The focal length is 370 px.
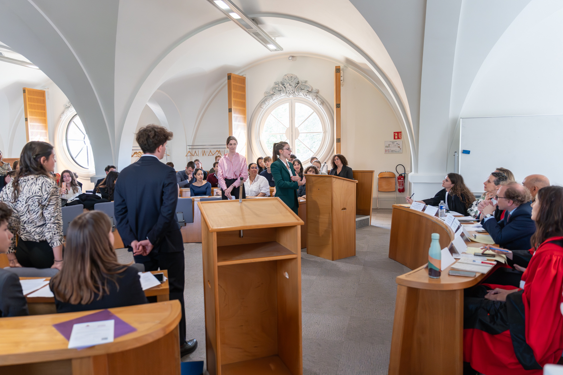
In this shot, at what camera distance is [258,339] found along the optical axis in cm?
257

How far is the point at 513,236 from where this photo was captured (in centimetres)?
290

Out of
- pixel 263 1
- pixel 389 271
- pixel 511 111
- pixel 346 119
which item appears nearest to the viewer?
pixel 389 271

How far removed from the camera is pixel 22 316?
1484mm

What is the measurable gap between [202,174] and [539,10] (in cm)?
565

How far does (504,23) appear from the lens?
4.96m

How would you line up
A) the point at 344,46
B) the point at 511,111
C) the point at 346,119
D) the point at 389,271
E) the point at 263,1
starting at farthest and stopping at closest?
the point at 346,119 > the point at 344,46 > the point at 263,1 > the point at 511,111 > the point at 389,271

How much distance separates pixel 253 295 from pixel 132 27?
5.72 m

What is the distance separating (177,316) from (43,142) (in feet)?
6.61

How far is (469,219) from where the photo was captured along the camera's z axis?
13.6 ft

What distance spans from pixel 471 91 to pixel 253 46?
19.7 feet

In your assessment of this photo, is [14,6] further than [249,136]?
No

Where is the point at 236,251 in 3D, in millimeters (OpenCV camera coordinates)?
(-287, 409, 2343)

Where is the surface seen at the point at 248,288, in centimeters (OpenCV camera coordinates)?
(-23, 70, 255)

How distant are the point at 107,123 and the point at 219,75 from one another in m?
4.74

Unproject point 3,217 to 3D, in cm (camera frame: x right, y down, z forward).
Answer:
(-136, 15, 177)

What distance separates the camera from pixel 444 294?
225cm

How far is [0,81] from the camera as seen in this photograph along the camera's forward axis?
11463mm

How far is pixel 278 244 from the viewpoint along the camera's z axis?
253 centimetres

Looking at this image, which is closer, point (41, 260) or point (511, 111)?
point (41, 260)

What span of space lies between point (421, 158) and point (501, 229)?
320 cm

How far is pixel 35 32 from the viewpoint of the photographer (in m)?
6.53

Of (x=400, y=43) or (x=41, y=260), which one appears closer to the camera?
(x=41, y=260)
